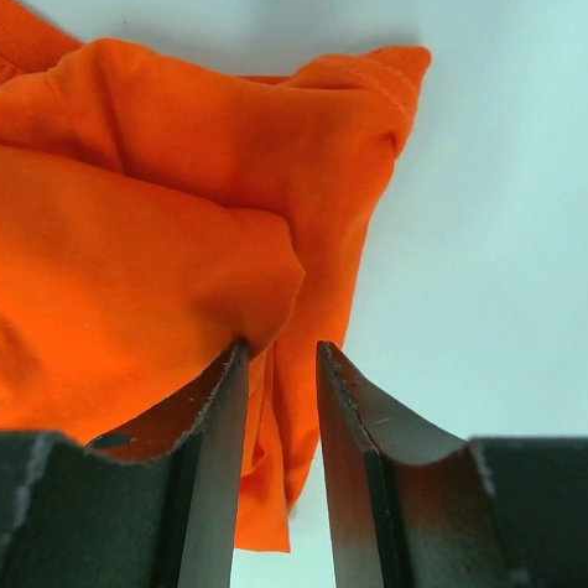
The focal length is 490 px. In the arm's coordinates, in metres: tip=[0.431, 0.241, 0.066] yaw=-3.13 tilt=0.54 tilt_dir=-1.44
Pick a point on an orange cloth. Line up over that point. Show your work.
Orange cloth: pixel (121, 211)
Going straight down, the gripper lands at: (283, 337)
Offset right in the image: about -0.048 m
Offset up in the image: about 0.042 m
Image right, in the arm's axes = (cos(yaw), sin(yaw)) = (cos(-3.13), sin(-3.13)) = (-1.000, -0.012)
Image up, in the arm's axes = (-sin(yaw), cos(yaw)) = (0.012, -1.000)
Move = offset right * image right + offset up * image up = -0.048 * (-1.000, -0.012) + 0.042 * (0.012, -1.000) = (0.049, -0.041) m
Target = tip + move = (0.431, 0.241) + (0.049, -0.041) = (0.480, 0.200) m
Length of the move = sqrt(0.049^2 + (-0.041)^2) = 0.064 m
Already lined up (within 0.02 m)? 0.064 >= 0.02, so no
